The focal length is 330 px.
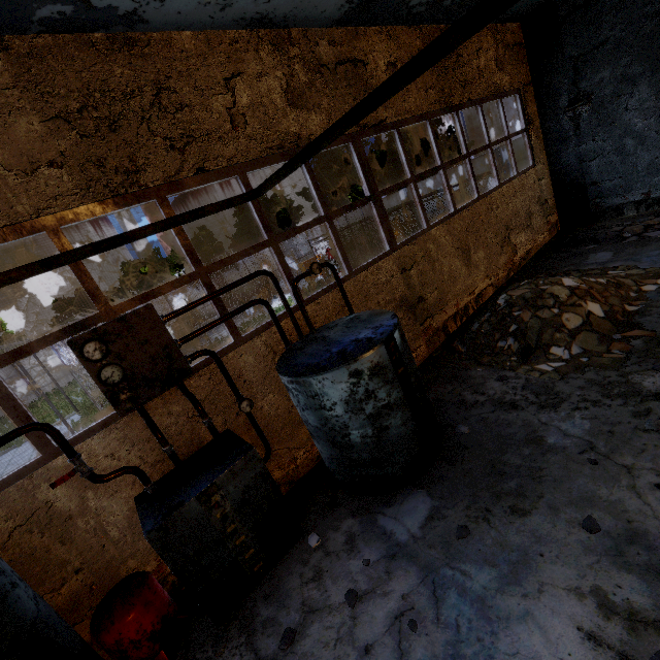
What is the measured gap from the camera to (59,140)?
12.6ft

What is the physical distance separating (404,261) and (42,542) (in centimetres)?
732

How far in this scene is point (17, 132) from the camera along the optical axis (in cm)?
364

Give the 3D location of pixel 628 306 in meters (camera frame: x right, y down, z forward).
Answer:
(5.82, -0.45, 6.43)

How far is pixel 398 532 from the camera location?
4.16 m

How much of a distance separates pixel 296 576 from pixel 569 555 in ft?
10.1

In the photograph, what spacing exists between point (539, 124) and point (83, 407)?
78.9 ft

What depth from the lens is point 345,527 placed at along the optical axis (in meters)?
4.54

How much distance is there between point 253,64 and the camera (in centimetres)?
526

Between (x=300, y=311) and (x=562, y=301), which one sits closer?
(x=300, y=311)

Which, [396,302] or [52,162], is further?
[396,302]

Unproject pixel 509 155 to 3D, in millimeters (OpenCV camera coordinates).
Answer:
(5717, -5553, 10484)

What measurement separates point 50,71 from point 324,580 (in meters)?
6.79

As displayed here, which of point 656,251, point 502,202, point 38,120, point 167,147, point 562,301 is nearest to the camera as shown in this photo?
point 38,120

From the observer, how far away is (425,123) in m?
8.02

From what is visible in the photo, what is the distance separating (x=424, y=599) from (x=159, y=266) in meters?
39.2

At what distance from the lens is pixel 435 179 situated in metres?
19.1

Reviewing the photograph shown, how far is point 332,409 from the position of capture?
4348mm

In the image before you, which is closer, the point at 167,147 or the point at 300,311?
the point at 167,147

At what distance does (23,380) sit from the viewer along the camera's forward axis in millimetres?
27844

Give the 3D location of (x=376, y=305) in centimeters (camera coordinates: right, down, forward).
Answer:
(98, -51, 690)

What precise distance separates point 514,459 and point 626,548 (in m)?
1.41

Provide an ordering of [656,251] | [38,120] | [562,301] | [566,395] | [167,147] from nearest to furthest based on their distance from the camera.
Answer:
[38,120] → [167,147] → [566,395] → [562,301] → [656,251]
